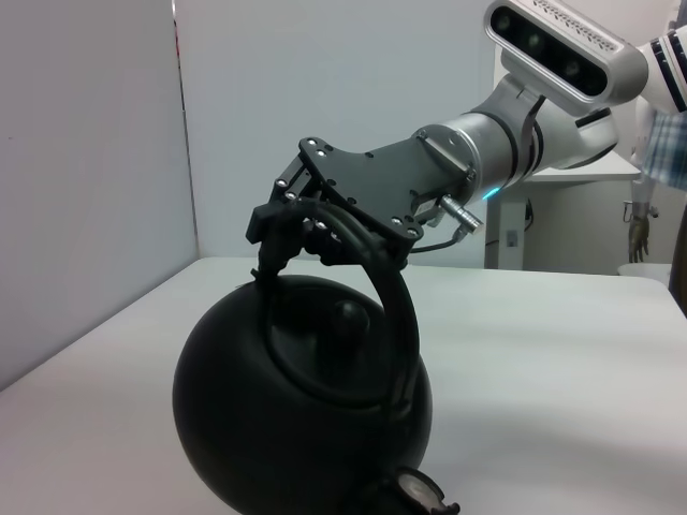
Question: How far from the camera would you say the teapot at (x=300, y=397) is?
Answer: 0.263m

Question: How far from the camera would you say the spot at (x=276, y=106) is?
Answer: 0.851m

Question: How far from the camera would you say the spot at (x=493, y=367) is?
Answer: 0.581m

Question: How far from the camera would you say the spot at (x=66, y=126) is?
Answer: 0.648m

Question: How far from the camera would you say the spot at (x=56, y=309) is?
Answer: 0.648m

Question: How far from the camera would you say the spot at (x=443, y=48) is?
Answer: 0.779m

